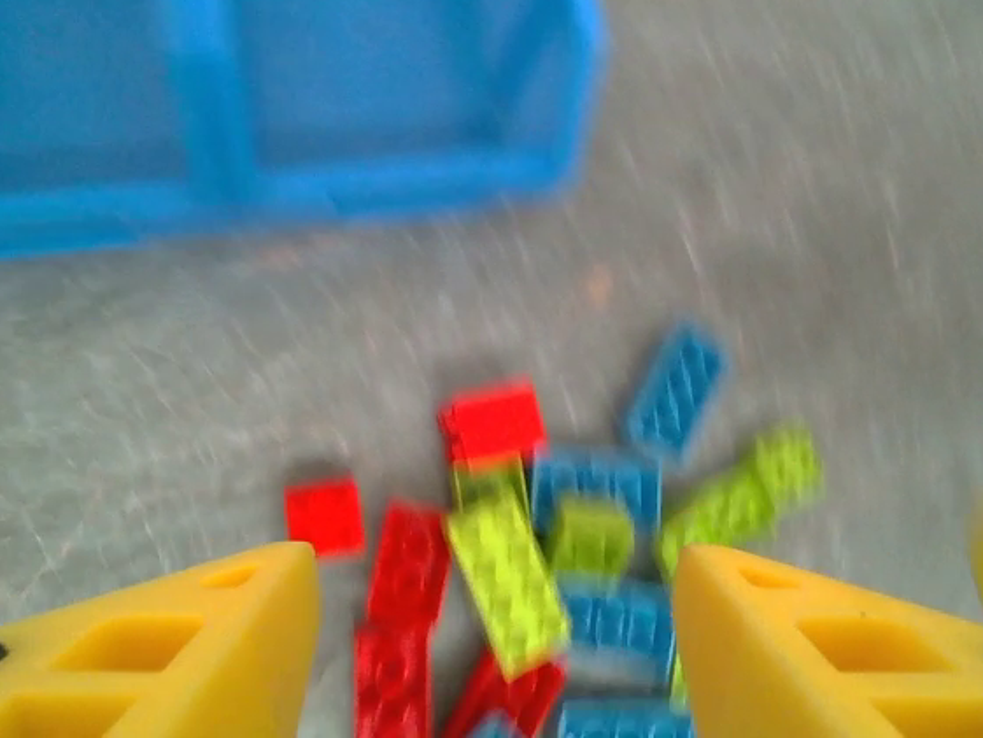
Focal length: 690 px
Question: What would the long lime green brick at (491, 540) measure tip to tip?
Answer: around 69 mm

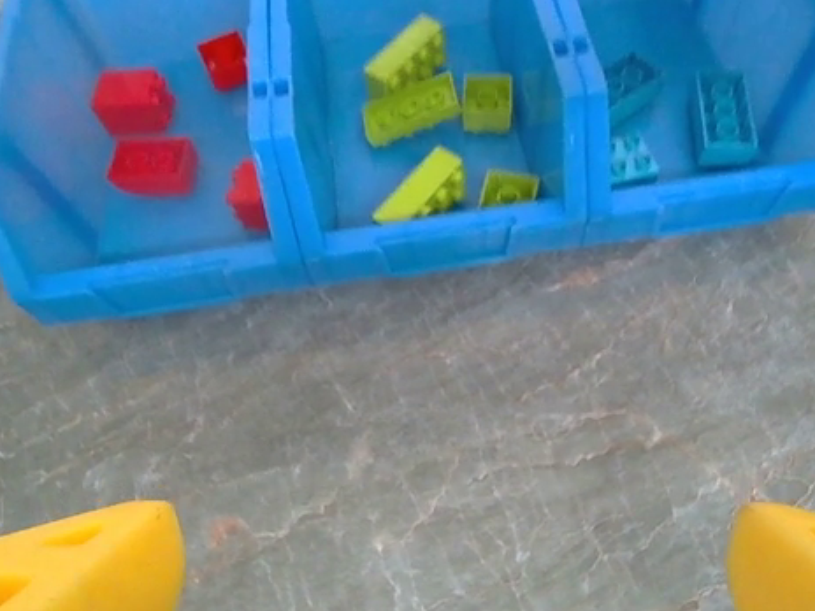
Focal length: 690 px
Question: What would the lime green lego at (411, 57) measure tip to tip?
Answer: around 67 mm

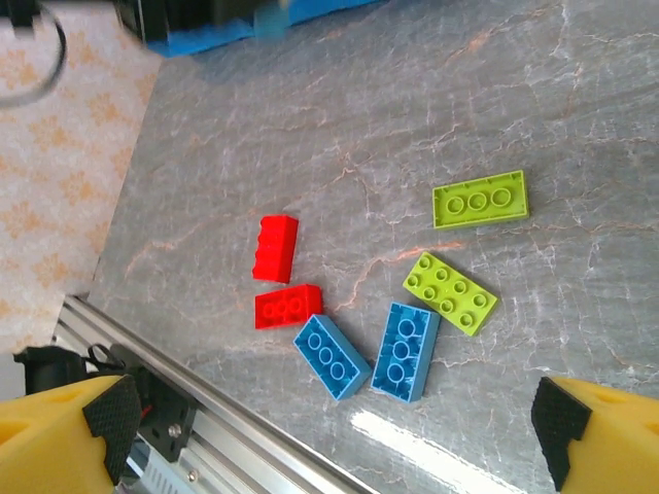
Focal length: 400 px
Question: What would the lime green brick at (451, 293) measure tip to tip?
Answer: around 62 mm

